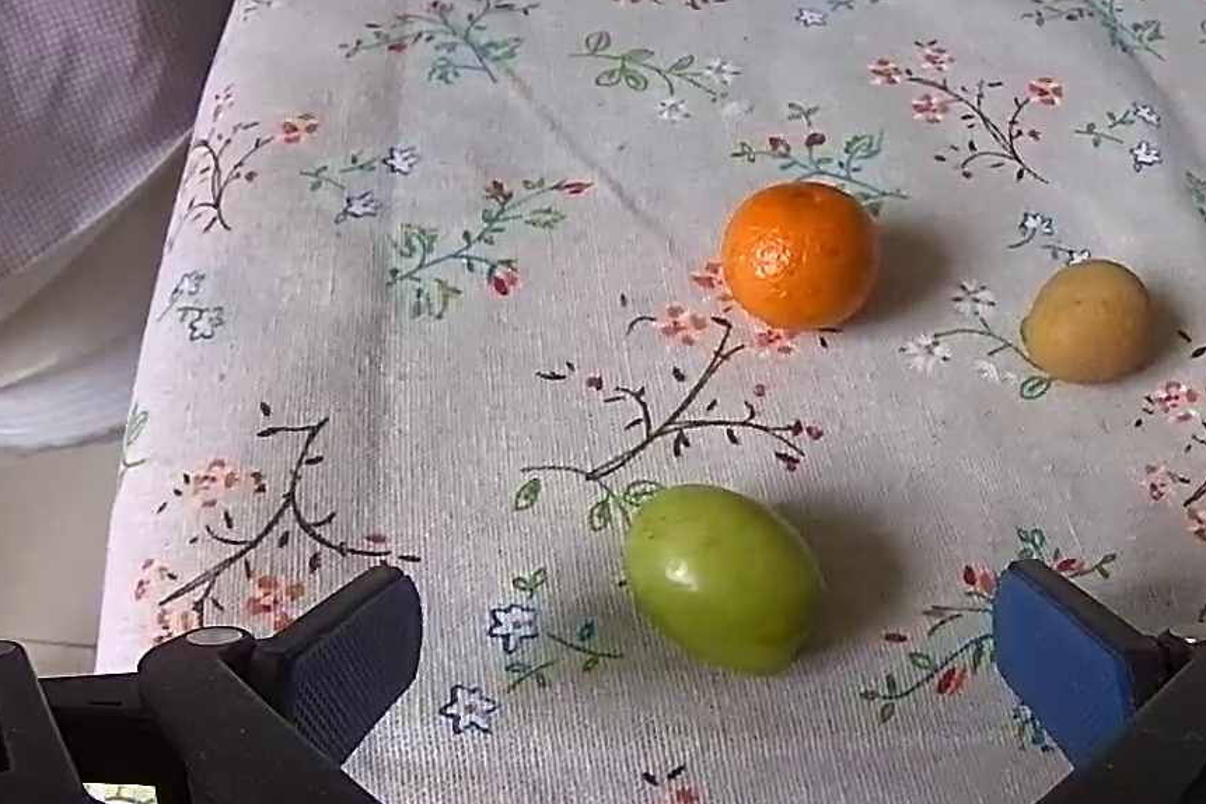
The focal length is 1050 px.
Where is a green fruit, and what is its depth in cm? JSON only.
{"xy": [723, 577], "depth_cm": 16.4}
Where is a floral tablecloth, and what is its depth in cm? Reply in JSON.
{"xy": [569, 31], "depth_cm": 29.0}
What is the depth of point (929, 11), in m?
0.31
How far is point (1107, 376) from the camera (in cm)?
21.4
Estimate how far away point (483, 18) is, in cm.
29.1
